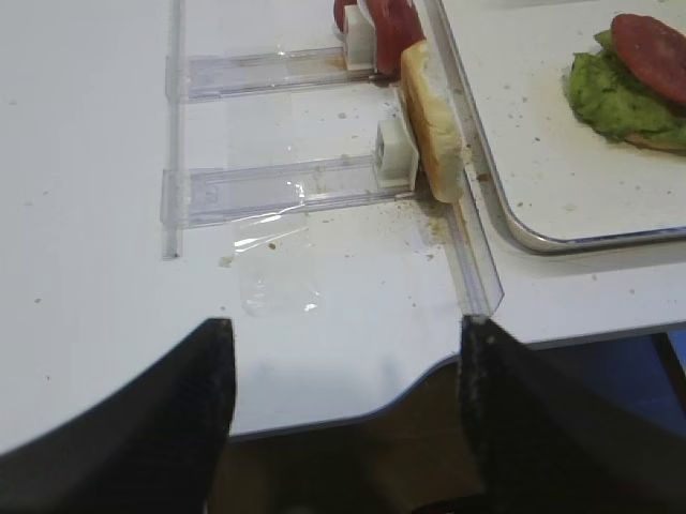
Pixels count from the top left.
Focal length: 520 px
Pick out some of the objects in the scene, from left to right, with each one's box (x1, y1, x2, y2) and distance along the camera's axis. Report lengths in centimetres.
1. clear tape: [234, 211, 322, 317]; 30.6 cm
2. white plastic block: [344, 5, 376, 71]; 34.7 cm
3. red tomato slice: [367, 0, 424, 76]; 33.7 cm
4. white plastic block: [375, 119, 419, 190]; 30.2 cm
5. bread slice: [401, 40, 464, 203]; 25.9 cm
6. white tray: [444, 0, 686, 252]; 33.0 cm
7. red tomato slice: [612, 14, 686, 105]; 33.0 cm
8. bread slice: [626, 134, 686, 152]; 33.8 cm

